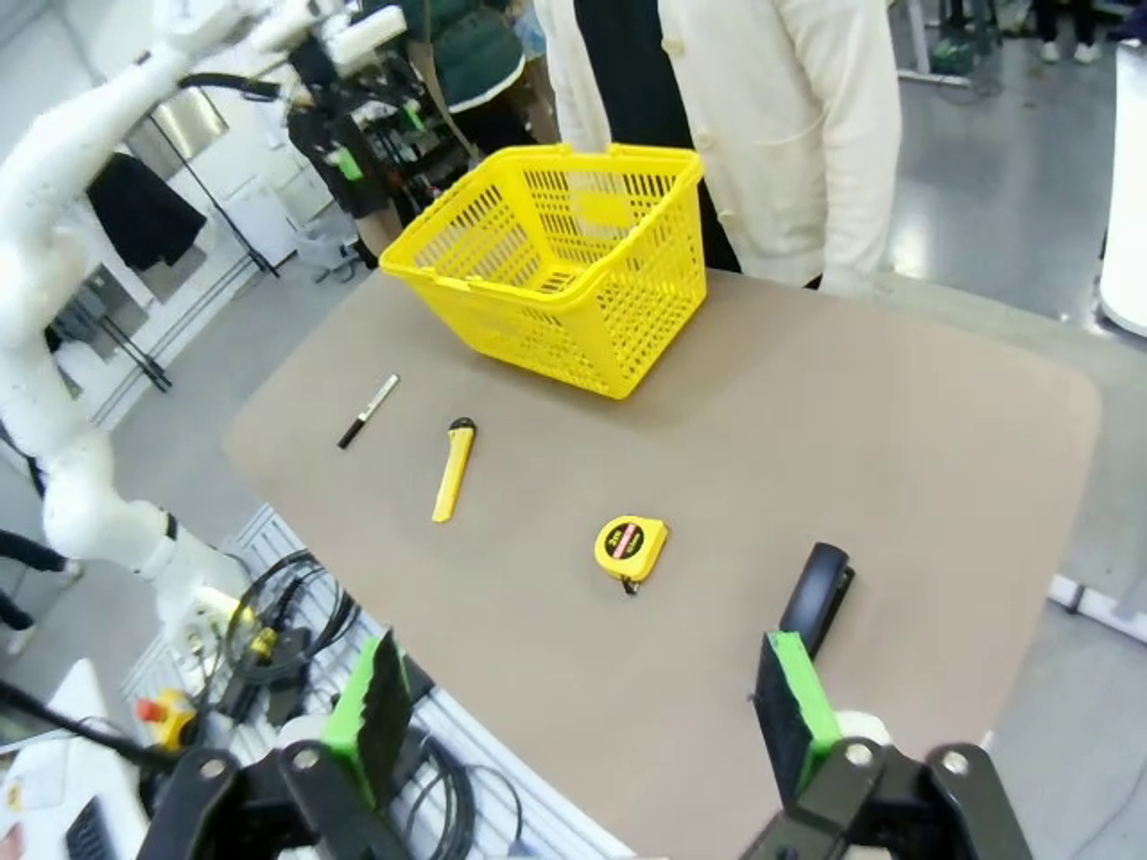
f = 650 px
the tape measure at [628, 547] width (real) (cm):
6.0
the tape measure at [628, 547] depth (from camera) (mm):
583
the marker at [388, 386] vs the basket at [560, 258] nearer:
basket
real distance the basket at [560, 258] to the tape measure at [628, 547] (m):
0.475
